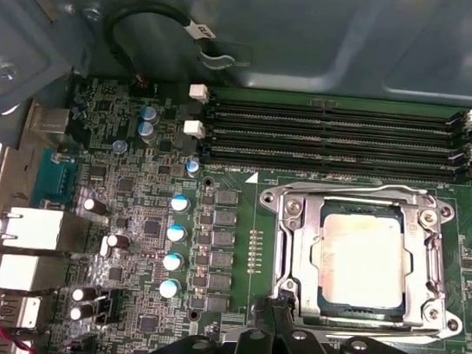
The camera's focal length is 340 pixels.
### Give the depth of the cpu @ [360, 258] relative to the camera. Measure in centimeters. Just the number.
16.8

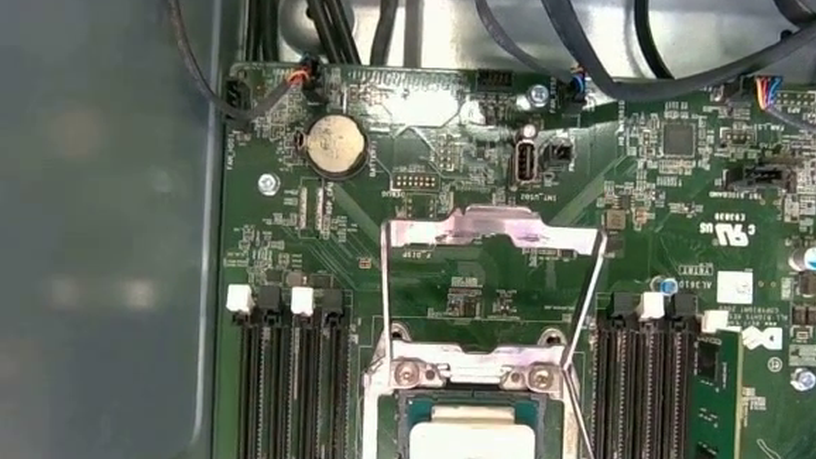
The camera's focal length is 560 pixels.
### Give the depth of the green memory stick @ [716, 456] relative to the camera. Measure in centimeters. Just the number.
17.8

